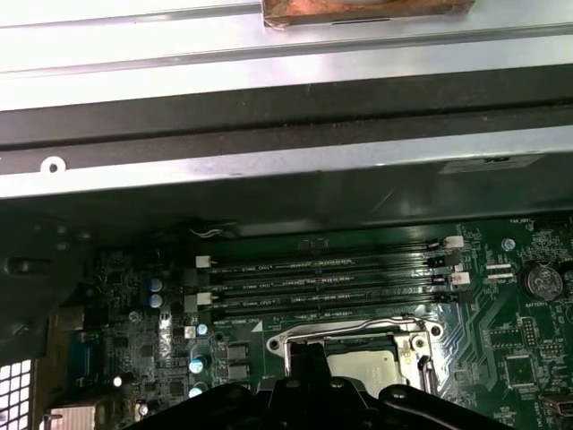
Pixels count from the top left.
Along the viewing direction, how far away is the spot at pixel x=409, y=119? In cm, please.
=> 7.2
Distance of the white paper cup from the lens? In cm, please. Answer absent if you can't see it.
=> absent
What's the distance from my viewpoint to the cpu? In cm, please. Answer absent if you can't see it.
=> 19.5
